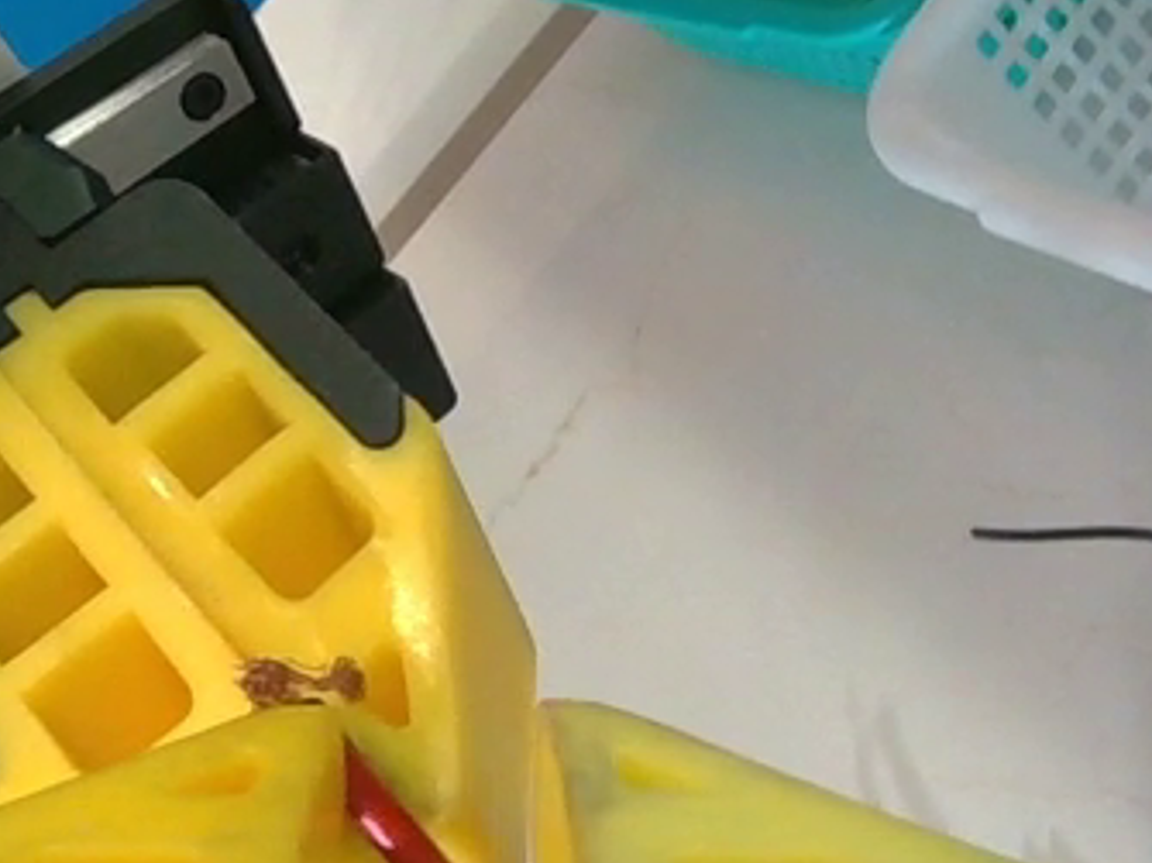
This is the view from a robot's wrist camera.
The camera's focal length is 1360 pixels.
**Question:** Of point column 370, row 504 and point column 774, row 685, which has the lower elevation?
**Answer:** point column 774, row 685

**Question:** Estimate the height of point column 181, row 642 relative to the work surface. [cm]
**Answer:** roughly 31.3 cm

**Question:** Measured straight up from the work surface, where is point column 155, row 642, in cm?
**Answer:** roughly 31.3 cm

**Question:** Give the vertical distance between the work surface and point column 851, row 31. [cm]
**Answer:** roughly 10.3 cm

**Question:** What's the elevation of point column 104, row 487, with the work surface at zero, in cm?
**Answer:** roughly 31.9 cm

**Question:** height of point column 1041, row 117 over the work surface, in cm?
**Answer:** roughly 6.1 cm

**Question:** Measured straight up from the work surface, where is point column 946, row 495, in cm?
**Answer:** roughly 0.0 cm

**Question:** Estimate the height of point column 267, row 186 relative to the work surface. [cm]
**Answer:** roughly 30.1 cm

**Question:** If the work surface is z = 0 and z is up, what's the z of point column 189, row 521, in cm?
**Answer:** roughly 31.5 cm

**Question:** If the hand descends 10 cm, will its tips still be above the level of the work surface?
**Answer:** yes

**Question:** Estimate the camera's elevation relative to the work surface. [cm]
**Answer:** roughly 37.2 cm

